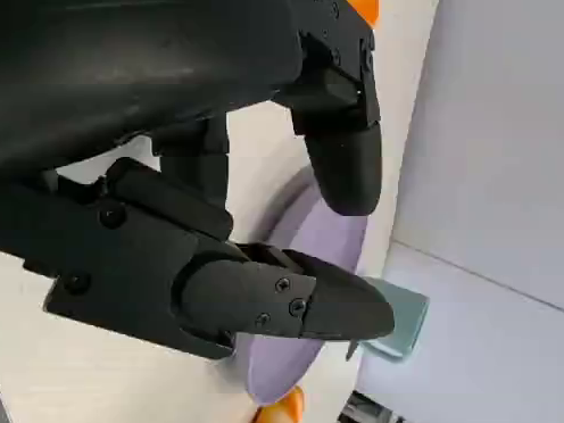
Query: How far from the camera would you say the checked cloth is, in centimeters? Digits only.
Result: Checked cloth not visible
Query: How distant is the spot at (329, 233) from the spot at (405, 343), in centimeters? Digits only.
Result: 21.1
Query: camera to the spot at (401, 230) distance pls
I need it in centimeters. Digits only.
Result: 66.9
